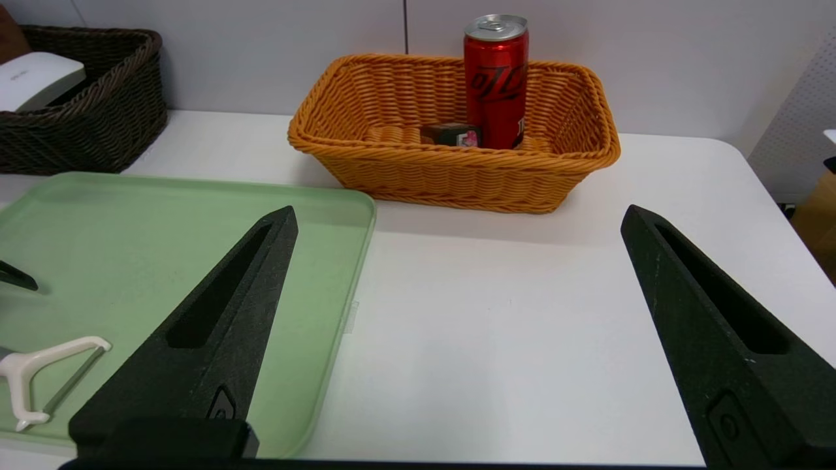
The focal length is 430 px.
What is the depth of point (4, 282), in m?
0.341
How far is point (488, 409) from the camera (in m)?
0.285
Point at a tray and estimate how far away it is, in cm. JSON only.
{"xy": [117, 239], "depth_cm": 40.8}
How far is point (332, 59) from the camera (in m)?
0.511
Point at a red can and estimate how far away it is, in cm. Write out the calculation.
Pixel: (494, 31)
Opposite edges: (466, 81), (526, 81)
Size in the image = 526 - 466 = 60 px
Physical size ≈ 5.2 cm
Depth = focal length * physical size / size in the image = 430 * 5.2 / 60 = 37.3 cm
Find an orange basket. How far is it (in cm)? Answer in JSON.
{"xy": [379, 95], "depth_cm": 51.1}
